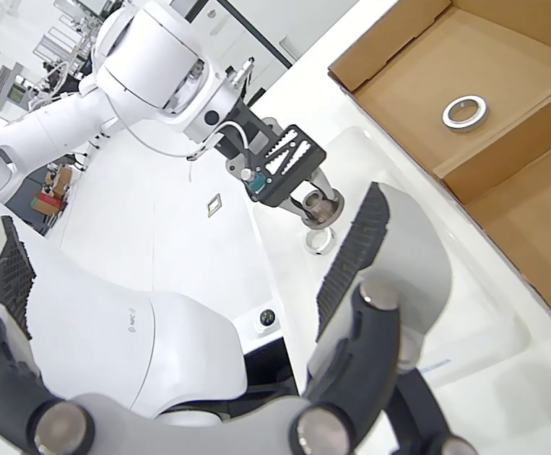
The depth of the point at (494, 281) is 40.7 cm.
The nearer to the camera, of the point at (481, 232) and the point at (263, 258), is the point at (481, 232).
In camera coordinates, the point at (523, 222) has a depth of 41.0 cm.
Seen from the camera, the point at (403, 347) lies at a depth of 8.4 cm.
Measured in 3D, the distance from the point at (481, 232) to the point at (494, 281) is 5.3 cm.
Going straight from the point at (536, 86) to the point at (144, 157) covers 376.0 cm.
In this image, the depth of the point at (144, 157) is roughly 368.1 cm.
